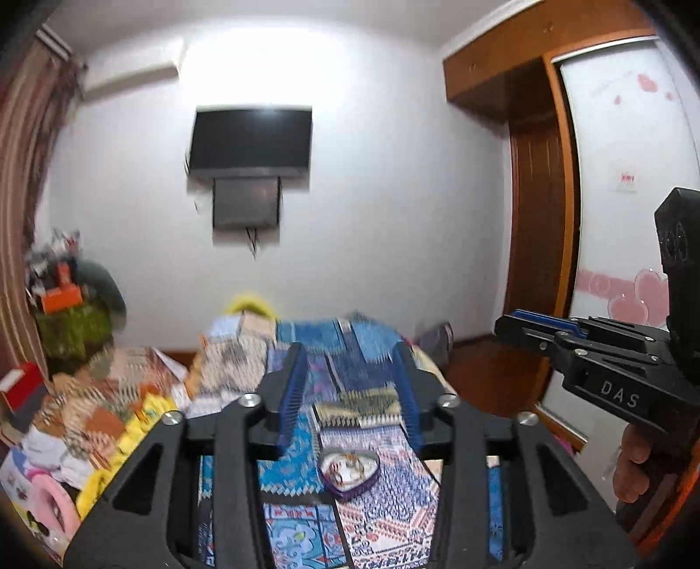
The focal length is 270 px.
How far away from the viewer does the spot at pixel column 394, row 338 sit? No need to be exact.

3 feet

Say how far the spot at pixel column 570, row 279 is from the spot at pixel column 386, row 196. No need to be exact.

4 feet

Range to the spot at pixel column 310, row 304? No need to be exact.

6 feet

Where along the depth axis is the spot at pixel column 386, row 196, counting from the camera? No need to be exact.

6 feet

Report the depth difference of the spot at pixel column 505, row 223 with respect to the spot at pixel column 570, row 279. No need to be exact.

4 feet

Compute the depth of the spot at pixel column 351, row 89 in camera coordinates. No need to be exact.

5 feet

How far from the camera would you say the spot at pixel column 166, row 242 is? No need to be exact.

4 feet

